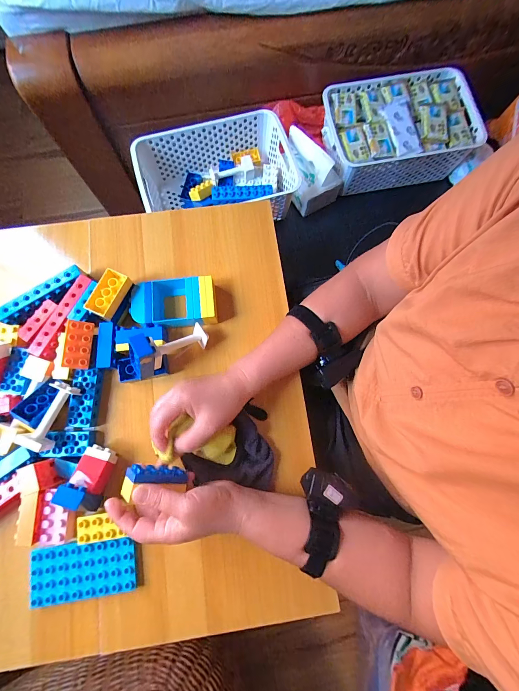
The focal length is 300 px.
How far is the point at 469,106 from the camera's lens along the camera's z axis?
65.7cm

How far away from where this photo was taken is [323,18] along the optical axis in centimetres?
60.6

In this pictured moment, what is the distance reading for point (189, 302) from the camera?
439mm

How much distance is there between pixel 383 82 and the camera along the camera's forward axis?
2.168 ft

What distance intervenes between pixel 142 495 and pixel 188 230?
0.39 meters

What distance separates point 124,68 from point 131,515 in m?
0.83

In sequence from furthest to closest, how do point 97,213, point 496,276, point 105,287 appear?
point 97,213, point 105,287, point 496,276

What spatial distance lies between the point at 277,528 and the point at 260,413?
5.59 inches

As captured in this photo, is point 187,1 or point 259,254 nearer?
point 259,254

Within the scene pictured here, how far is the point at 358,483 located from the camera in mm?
434

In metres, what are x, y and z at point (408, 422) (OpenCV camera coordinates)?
(0.147, 0.076, 0.293)

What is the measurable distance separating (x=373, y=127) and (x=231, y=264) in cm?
46.7

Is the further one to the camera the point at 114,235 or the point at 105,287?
the point at 114,235

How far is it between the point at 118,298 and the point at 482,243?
1.342 feet

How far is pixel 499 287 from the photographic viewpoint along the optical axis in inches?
8.45

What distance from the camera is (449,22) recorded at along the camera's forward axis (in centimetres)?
63.2

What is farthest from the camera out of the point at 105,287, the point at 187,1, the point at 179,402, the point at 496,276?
the point at 187,1

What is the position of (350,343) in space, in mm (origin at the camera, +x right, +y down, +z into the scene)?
(127, -3, 415)

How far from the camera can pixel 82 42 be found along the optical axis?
1.857ft

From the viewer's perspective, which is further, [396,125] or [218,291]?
[396,125]

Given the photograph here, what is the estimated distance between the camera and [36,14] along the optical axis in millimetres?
551

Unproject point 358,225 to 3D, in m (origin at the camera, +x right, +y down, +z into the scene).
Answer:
(0.247, -0.300, 0.741)

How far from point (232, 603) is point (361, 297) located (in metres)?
0.43
